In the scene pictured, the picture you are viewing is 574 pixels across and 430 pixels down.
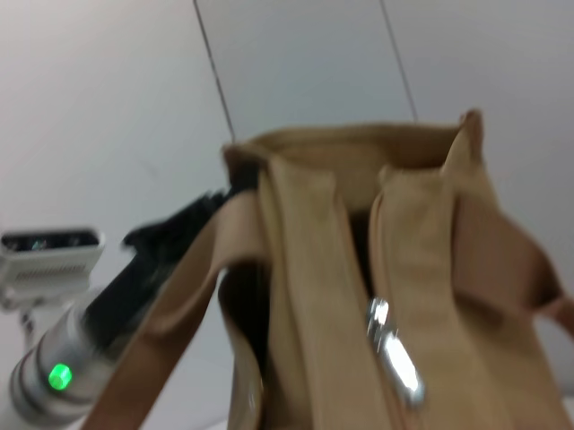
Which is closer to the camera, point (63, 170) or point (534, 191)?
point (534, 191)

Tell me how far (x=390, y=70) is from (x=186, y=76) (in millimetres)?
452

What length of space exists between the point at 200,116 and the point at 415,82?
0.47 m

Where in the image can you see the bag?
(314, 295)

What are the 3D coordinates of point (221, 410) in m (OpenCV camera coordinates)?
(-0.124, 0.336, 0.942)

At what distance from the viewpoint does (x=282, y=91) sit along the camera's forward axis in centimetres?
92.0

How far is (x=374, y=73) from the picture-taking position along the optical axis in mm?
766

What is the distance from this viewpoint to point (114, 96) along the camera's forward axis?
957 mm

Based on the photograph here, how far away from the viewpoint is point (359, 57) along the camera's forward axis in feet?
2.57

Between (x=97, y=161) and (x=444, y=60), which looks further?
(x=97, y=161)

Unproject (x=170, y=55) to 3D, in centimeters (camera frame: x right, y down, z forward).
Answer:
(-23.0, -30.4, 103.0)

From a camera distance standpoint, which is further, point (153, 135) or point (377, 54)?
point (153, 135)

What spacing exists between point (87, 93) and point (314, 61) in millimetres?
393

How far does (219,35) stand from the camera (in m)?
1.03

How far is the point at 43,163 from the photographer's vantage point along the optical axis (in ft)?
2.87

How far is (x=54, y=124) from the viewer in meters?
0.90

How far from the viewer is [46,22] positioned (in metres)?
0.92

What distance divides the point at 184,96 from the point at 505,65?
1.991 feet
